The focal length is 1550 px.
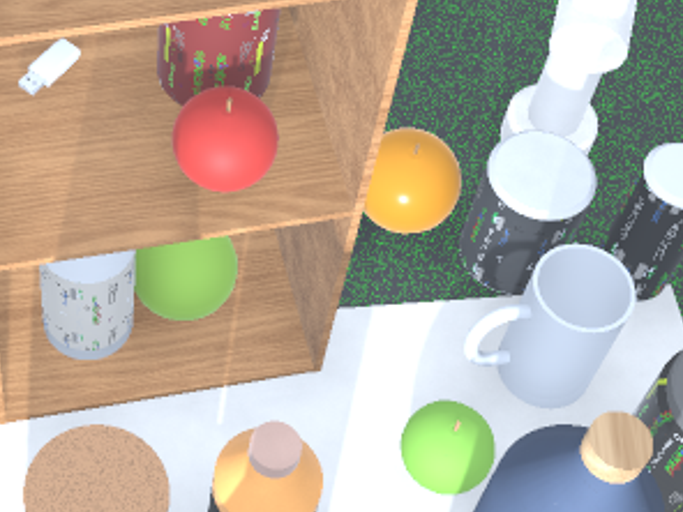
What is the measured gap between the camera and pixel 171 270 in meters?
1.050

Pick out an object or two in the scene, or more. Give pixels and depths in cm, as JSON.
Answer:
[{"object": "coaster", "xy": [95, 494], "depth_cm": 103.1}, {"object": "can", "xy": [524, 208], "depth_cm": 106.6}]

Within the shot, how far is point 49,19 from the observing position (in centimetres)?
71.1

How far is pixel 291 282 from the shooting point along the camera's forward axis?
112.5cm

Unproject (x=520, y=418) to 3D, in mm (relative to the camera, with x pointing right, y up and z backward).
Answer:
(122, -112, -1108)

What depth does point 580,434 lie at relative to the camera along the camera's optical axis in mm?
792

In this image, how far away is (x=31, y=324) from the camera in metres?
1.087

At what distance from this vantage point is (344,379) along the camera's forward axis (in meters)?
1.105

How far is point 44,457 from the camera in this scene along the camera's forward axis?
1.039 m

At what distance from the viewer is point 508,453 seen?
83.1cm
